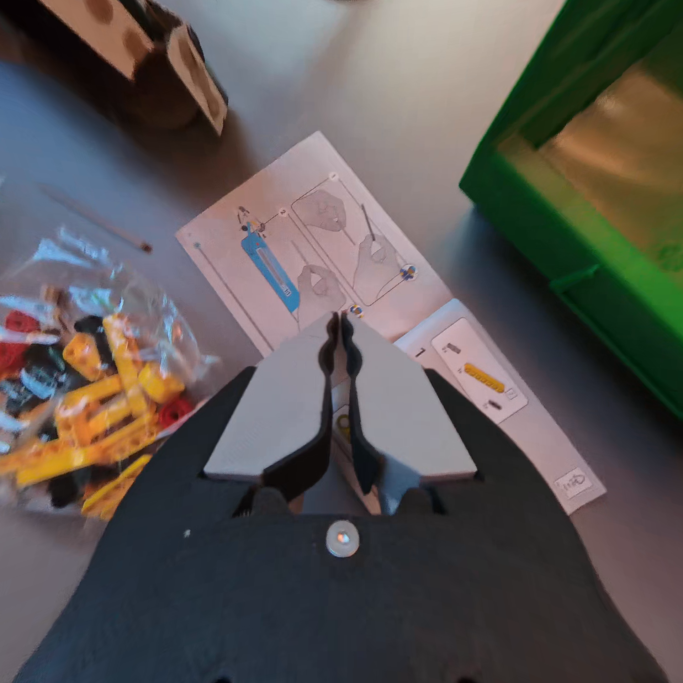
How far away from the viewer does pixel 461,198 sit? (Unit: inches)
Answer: 6.3
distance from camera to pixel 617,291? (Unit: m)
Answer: 0.106
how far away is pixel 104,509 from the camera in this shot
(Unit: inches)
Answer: 5.4
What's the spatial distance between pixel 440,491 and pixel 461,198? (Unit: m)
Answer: 0.155
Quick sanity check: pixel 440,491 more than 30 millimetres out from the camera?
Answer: Yes
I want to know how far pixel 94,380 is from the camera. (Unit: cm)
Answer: 14.7
